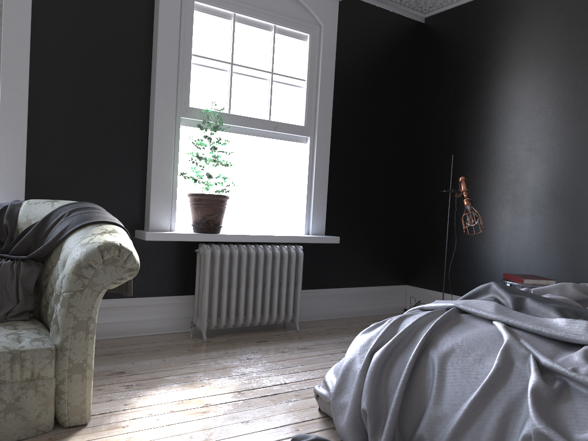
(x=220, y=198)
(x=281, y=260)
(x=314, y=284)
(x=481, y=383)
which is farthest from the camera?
(x=314, y=284)

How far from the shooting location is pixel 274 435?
261 cm

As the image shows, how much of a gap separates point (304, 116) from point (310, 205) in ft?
2.91

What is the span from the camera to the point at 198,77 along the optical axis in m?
4.47

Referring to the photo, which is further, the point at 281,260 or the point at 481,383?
the point at 281,260

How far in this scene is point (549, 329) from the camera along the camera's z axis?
7.28 ft

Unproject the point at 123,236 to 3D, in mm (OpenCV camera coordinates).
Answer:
(-942, 34, 2817)

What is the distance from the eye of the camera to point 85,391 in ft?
8.48

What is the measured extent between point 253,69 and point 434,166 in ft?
7.94

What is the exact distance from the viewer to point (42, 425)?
8.12ft

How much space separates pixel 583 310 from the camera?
2.55m

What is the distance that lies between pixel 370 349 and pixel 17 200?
2.42 meters

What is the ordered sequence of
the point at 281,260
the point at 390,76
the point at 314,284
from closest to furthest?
the point at 281,260
the point at 314,284
the point at 390,76

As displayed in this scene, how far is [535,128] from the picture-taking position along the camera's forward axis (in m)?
4.86

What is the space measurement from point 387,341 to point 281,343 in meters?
1.94

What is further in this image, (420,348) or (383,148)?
(383,148)

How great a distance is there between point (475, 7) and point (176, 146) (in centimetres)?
356

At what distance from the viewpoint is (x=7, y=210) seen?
3163 mm

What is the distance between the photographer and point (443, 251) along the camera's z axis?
5.74 metres

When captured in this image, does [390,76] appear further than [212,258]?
Yes

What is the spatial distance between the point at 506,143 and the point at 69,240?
4.18 metres

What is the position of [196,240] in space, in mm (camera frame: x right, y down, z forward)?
(-829, 82, 4335)

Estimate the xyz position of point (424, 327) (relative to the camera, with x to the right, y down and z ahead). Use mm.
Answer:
(653, 484, 2556)
